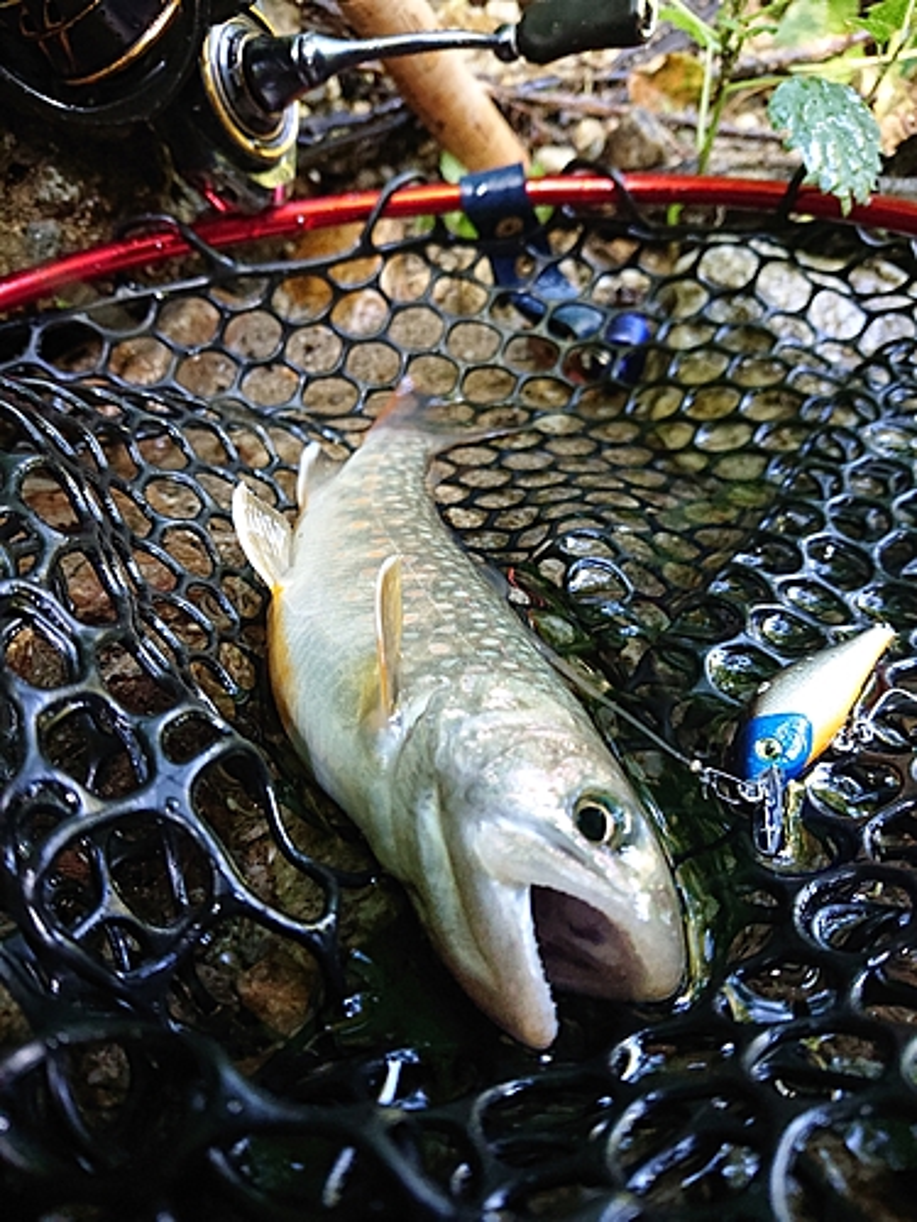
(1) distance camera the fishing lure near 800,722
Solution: The fishing lure near 800,722 sits about 33.5 centimeters away.
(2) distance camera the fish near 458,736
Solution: The fish near 458,736 sits about 31.9 centimeters away.
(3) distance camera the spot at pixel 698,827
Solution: The spot at pixel 698,827 sits about 34.3 centimeters away.
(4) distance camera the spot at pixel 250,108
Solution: The spot at pixel 250,108 sits about 43.4 centimeters away.
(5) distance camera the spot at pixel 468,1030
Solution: The spot at pixel 468,1030 sits about 30.2 centimeters away.
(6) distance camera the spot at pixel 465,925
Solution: The spot at pixel 465,925 sits about 29.8 centimeters away.
